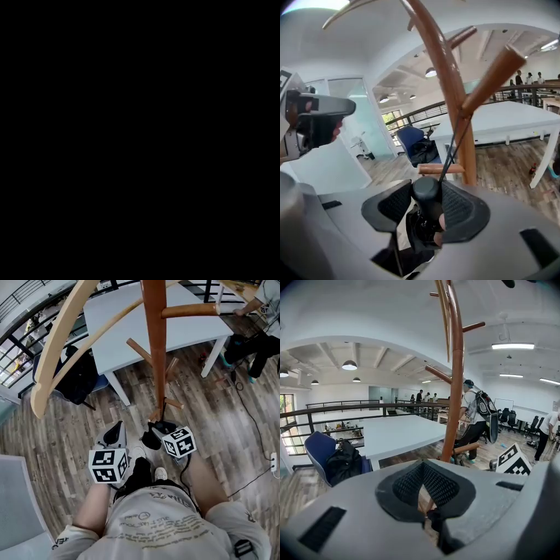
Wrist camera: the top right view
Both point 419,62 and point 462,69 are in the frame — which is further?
point 462,69

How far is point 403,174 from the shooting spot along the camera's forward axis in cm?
153.4

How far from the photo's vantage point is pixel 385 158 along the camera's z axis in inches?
102.71

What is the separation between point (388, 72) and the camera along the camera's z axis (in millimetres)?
1638

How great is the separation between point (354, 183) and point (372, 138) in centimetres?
134.2

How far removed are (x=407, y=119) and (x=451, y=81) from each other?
6.150 feet

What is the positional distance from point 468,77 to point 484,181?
6301 mm

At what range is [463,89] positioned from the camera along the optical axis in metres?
0.100

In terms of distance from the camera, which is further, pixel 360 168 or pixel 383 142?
pixel 383 142

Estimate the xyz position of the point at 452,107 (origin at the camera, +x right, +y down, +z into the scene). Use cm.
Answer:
(4.5, -4.7, 10.8)

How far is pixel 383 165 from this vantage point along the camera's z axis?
2198mm

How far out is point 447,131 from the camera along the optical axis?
0.551 metres

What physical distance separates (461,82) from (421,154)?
2.726 ft

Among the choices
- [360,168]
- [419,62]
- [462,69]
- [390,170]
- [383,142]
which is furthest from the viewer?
[462,69]

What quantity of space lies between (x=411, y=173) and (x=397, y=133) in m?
0.900

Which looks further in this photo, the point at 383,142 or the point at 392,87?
the point at 392,87

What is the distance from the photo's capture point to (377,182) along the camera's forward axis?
5.220ft

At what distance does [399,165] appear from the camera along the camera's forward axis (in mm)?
1906

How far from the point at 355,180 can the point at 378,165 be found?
90.4 centimetres

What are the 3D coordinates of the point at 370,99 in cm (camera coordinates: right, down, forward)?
(-124.1, -98.7, 181.8)

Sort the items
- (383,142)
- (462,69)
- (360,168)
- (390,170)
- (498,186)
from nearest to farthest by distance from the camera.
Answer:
(498,186)
(360,168)
(390,170)
(383,142)
(462,69)

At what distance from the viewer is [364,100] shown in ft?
5.990

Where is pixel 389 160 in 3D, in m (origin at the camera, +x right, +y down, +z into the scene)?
(-0.883, 0.589, 2.361)
